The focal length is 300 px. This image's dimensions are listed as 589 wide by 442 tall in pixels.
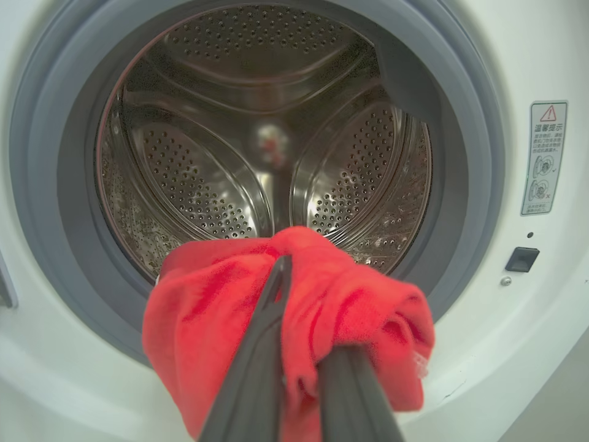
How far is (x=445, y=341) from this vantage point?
0.269 meters

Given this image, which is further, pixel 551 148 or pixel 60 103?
pixel 551 148

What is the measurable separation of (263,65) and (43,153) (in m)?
0.343

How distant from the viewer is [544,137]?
0.185 m

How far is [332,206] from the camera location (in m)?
0.549

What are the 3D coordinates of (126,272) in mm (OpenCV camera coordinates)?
(-149, 46, 266)

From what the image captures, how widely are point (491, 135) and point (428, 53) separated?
0.067 meters

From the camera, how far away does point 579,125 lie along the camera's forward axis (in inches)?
7.17

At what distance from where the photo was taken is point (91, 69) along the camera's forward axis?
0.146 m

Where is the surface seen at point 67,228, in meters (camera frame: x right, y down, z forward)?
(-0.148, 0.005, 0.194)

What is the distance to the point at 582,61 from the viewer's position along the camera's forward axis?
0.161 metres

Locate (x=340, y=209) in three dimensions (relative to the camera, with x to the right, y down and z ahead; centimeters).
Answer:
(8.5, -2.1, 54.6)

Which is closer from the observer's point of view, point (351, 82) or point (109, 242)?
point (109, 242)

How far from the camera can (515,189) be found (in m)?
0.202

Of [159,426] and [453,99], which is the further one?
[159,426]

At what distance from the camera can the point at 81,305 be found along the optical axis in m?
0.214

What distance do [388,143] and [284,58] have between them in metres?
0.207

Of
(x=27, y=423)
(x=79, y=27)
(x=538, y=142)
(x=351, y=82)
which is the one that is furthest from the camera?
(x=351, y=82)

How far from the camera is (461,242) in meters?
0.219

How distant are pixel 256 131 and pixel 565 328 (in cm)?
46.4

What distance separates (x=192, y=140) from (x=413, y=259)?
402mm

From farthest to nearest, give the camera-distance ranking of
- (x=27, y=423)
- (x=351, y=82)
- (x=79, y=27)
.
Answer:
(x=351, y=82)
(x=27, y=423)
(x=79, y=27)

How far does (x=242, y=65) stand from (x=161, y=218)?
29.3 cm
